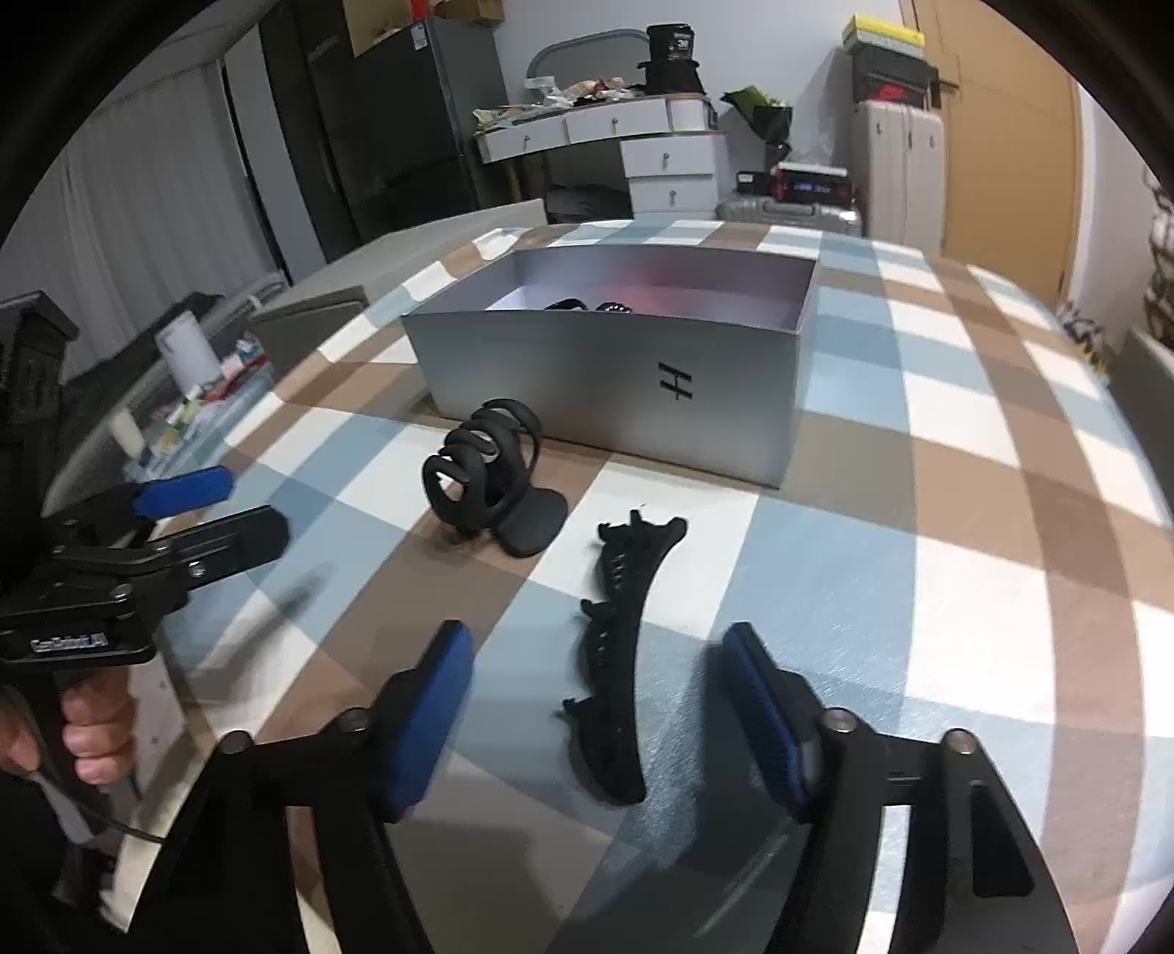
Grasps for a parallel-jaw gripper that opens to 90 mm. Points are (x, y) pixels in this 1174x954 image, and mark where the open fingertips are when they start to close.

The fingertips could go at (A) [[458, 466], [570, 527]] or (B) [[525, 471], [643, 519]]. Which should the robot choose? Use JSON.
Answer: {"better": "A", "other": "finger_hits_object"}

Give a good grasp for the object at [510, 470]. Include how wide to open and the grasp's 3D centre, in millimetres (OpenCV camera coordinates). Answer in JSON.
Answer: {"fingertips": [[447, 481], [569, 520]], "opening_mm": 60, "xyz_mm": [-36, -4, 163]}

